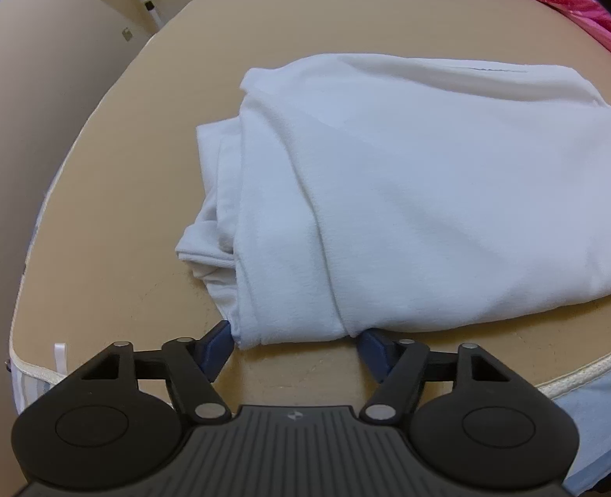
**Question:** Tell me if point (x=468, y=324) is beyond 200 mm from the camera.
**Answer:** no

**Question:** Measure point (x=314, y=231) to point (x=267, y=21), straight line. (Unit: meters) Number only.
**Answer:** 0.514

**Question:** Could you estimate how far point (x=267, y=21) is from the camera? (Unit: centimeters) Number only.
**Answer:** 43.1

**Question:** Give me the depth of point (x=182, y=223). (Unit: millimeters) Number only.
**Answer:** 246

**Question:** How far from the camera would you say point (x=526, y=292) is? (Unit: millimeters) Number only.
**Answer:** 134

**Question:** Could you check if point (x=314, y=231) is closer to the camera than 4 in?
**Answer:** no

